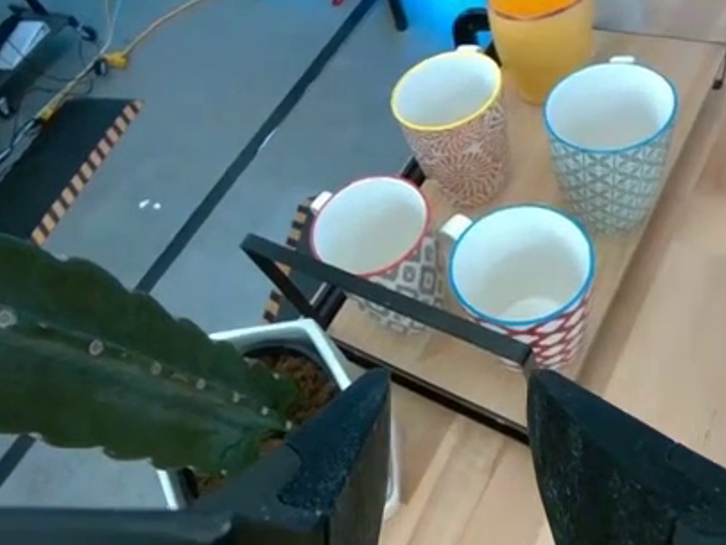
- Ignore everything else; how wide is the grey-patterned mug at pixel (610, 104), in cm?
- 7.5 centimetres
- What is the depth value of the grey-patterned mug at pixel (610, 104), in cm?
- 40.9 centimetres
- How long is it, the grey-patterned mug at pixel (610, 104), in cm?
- 12.2 centimetres
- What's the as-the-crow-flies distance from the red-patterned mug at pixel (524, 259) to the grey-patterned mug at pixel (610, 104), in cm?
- 13.3 centimetres
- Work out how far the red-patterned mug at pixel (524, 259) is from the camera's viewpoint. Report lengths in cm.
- 37.9 centimetres
